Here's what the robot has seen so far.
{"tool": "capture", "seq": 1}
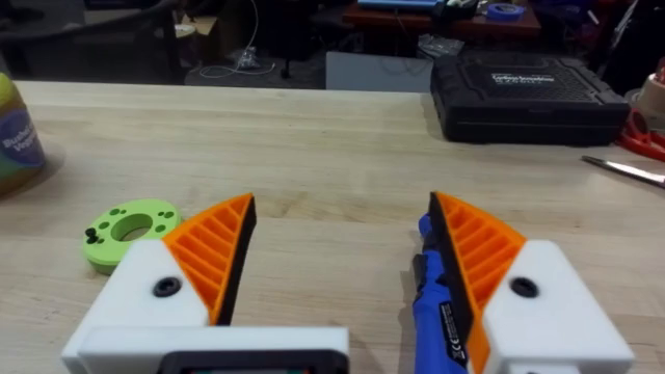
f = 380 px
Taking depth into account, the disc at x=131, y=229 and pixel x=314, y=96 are 354 mm apart.
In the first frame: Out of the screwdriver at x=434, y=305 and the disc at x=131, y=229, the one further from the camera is the disc.
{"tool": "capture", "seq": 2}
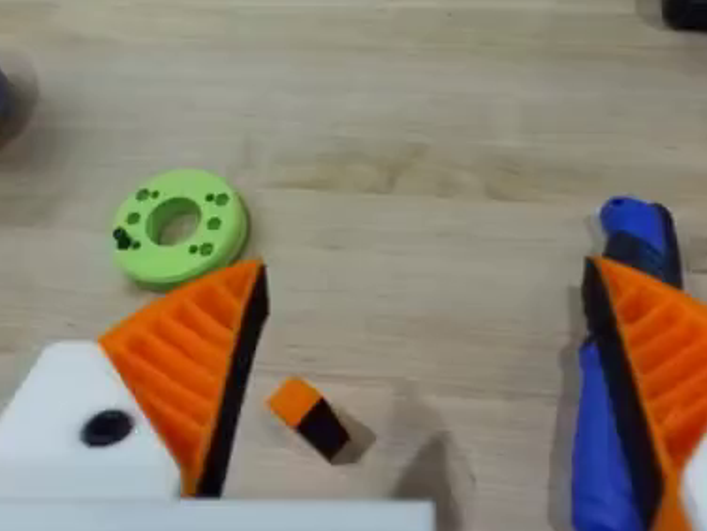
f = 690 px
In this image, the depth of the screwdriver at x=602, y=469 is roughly 333 mm.
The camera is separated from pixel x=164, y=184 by 488 mm.
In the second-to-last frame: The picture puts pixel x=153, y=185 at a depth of 451 mm.
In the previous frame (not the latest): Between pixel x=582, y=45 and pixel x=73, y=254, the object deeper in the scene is pixel x=582, y=45.
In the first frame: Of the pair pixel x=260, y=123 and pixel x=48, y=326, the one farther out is pixel x=260, y=123.
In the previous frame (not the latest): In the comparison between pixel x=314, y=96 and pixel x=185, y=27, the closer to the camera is pixel x=314, y=96.
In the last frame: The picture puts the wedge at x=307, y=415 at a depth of 356 mm.
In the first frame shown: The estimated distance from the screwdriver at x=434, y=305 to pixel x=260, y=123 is 384 mm.
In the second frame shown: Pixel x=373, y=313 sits 439 mm from the camera.
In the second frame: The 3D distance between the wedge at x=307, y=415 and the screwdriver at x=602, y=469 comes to 149 mm.
